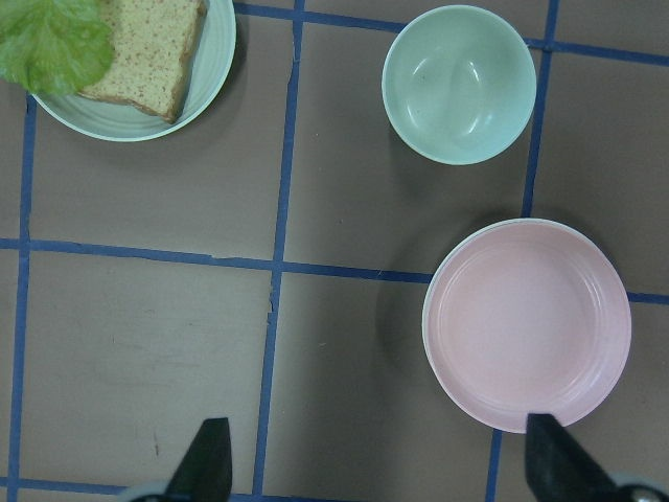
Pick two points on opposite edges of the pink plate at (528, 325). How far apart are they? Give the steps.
True span ≈ 20.5 cm
Opposite edges: (423, 343), (629, 306)
Span in pixels = sqrt((629 - 423)^2 + (343 - 306)^2) = 209 px
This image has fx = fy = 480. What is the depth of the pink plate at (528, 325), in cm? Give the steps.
Distance from the camera = focal length * true span / span in pixels = 480 * 20.5 / 209 = 47.1 cm
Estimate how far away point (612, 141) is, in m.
0.49
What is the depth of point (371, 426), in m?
0.50
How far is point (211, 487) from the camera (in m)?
0.13
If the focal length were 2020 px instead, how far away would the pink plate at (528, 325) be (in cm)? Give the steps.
Distance from the camera = focal length * true span / span in pixels = 2020 * 20.5 / 209 = 198.1 cm
